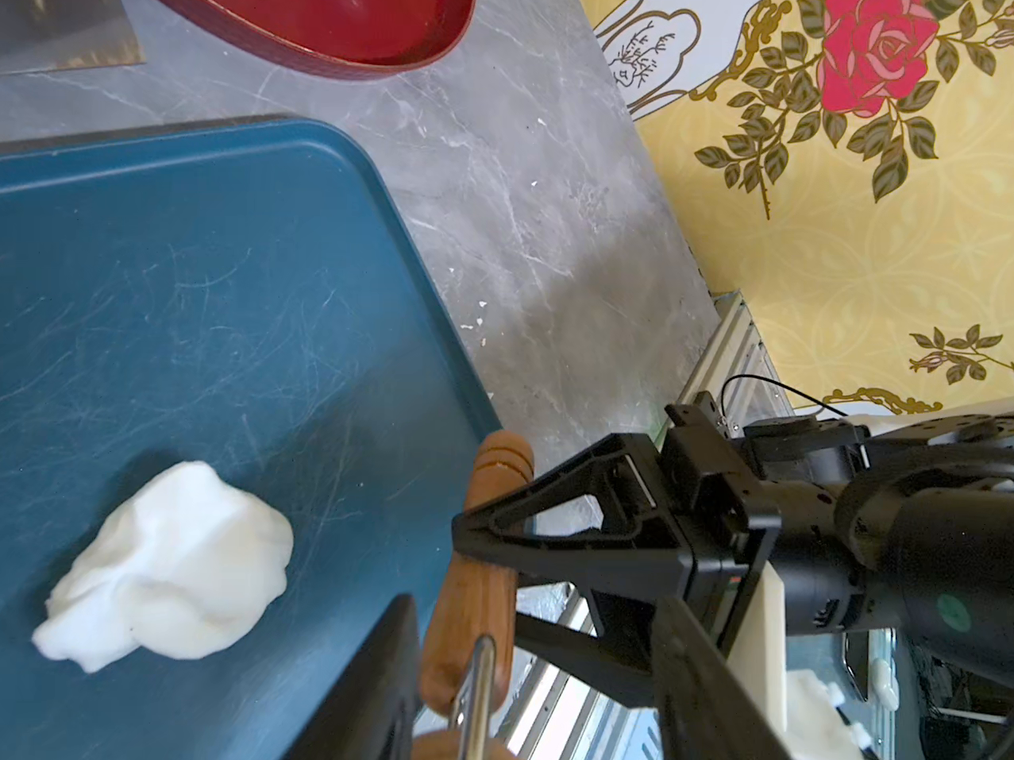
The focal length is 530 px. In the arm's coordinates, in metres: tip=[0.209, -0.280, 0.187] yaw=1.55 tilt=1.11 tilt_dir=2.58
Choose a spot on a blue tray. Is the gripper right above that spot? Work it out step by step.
Blue tray: at (8, 315)
Where the gripper would land: (222, 594)
Offset right in the image ≈ -0.083 m
Offset up in the image ≈ 0.086 m
Image right, in the arm's axes = (cos(yaw), sin(yaw)) = (cos(1.55), sin(1.55)) = (0.021, 1.000)
Image up, in the arm's axes = (-sin(yaw), cos(yaw)) = (-1.000, 0.021)
Move = offset right · image right + offset up · image up = -0.083 · (0.021, 1.000) + 0.086 · (-1.000, 0.021) = (-0.088, -0.081) m
Goal = tip + move = (0.209, -0.280) + (-0.088, -0.081) = (0.121, -0.361) m
Length of the move = √((-0.088)² + (-0.081)²) = 0.120 m
Lined up (within 0.02 m)? 0.120 ≥ 0.02, so no
